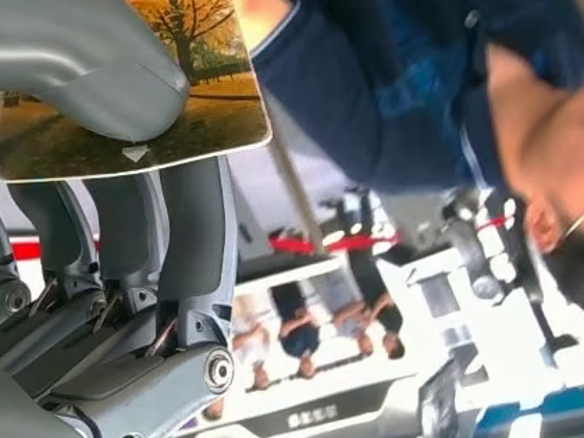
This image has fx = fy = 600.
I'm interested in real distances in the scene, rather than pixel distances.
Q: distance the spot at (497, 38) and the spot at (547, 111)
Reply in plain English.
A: The spot at (497, 38) and the spot at (547, 111) sit about 9 cm from each other.
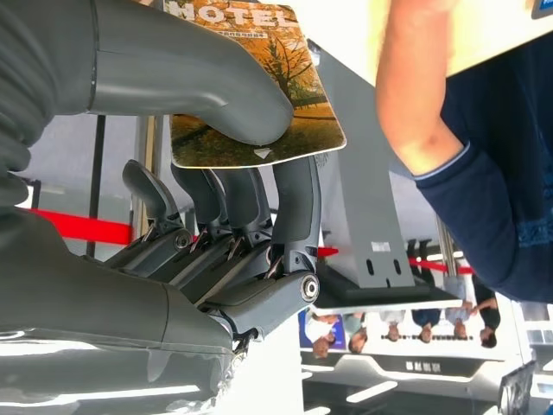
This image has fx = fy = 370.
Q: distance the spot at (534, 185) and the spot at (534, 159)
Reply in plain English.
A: The spot at (534, 185) and the spot at (534, 159) sit about 3 cm from each other.
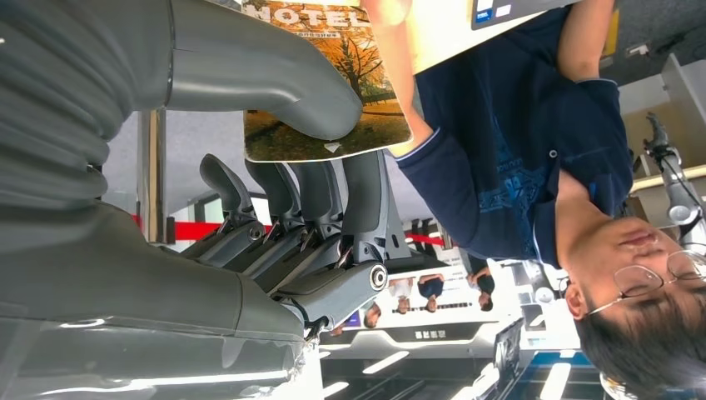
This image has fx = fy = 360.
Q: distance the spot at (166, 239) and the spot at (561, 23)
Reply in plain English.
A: The spot at (166, 239) and the spot at (561, 23) sit about 88 cm from each other.
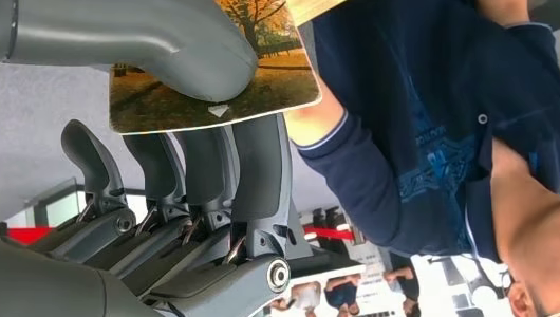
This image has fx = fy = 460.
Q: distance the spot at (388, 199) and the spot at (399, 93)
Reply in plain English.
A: The spot at (388, 199) and the spot at (399, 93) sit about 12 cm from each other.
